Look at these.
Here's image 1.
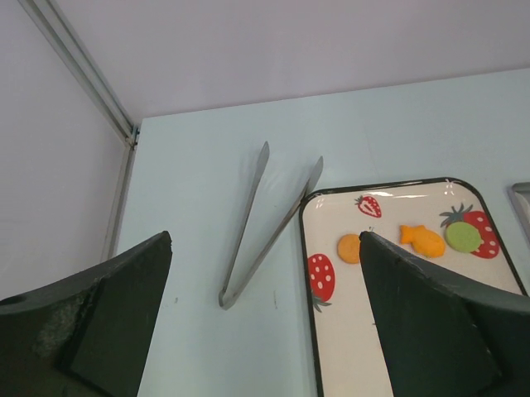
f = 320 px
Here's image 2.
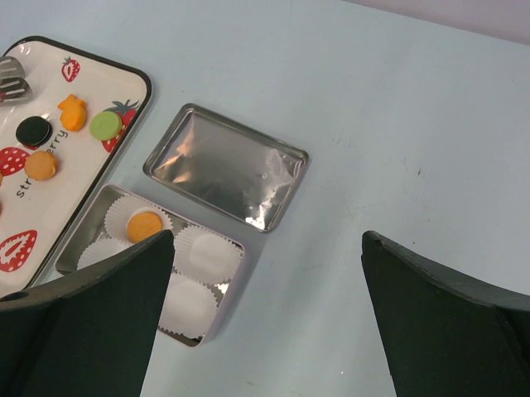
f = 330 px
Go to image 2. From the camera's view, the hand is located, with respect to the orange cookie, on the right.
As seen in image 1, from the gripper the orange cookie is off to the right.
